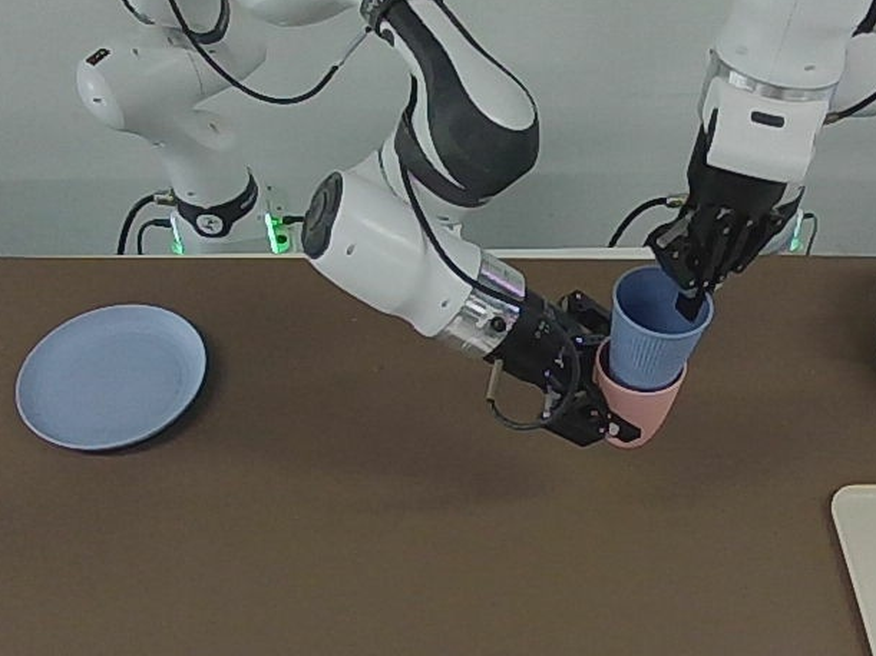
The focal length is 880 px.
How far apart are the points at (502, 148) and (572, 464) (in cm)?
46.5
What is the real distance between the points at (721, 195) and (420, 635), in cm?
53.5
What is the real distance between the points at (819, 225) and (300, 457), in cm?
152.6
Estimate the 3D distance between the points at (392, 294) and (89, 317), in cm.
63.0
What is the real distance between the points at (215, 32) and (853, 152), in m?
1.397
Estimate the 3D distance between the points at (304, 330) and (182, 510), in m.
0.297
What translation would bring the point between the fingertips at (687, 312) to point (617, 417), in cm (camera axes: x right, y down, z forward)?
-5.7, 9.0, 3.2
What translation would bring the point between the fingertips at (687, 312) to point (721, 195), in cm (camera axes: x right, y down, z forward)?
-0.1, -7.0, -12.1
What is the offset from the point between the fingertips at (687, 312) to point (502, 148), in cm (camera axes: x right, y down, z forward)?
-16.1, -11.3, -9.4
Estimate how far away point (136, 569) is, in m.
0.957
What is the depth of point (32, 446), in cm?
104.5
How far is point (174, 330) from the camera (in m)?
1.137
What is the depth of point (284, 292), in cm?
120.5
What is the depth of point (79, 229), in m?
1.957
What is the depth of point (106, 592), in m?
0.941
